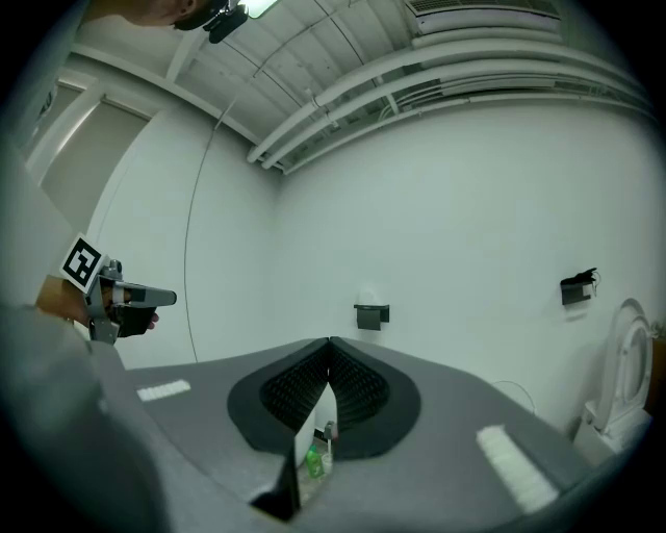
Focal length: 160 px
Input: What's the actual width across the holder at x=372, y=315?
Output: Roughly 21.9 cm
